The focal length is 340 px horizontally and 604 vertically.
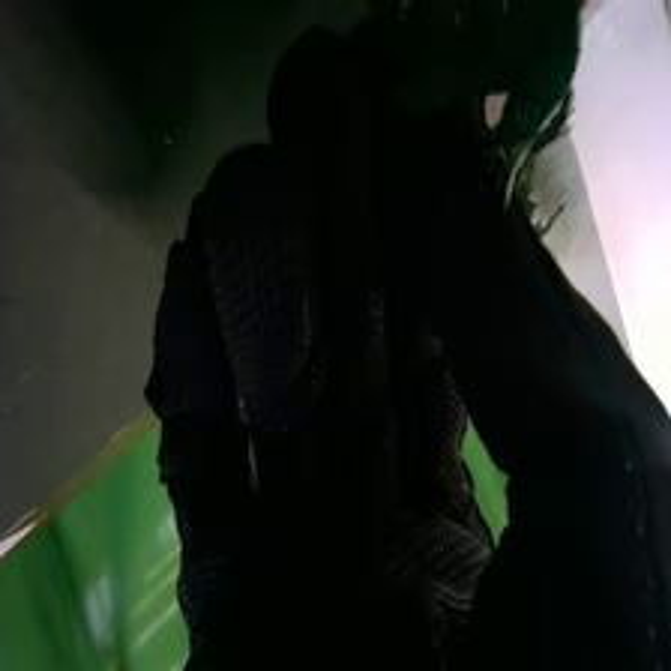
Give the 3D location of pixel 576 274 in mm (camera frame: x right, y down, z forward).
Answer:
(1659, -230, 2337)

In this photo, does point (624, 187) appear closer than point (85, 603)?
No

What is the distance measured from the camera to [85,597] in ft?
3.95

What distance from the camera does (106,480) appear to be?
1.23 meters

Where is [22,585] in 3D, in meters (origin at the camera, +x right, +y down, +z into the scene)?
(-1.078, 0.486, 1.148)

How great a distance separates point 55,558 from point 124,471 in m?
0.27

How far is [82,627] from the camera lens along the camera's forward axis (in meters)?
1.20

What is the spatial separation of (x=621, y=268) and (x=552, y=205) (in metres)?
0.47

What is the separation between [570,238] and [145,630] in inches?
108.24

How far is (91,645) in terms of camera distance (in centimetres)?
120.0

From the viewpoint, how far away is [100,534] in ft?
4.00

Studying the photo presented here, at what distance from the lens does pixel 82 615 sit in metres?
1.20

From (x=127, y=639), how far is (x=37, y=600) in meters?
0.30

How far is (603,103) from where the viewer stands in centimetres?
206.1

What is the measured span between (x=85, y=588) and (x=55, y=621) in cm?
10.0

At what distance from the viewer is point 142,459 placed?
1238 millimetres

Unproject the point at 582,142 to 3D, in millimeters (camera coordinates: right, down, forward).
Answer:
(1590, -698, 2182)

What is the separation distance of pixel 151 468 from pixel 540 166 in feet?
8.54

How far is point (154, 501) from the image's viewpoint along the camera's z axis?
1.24m
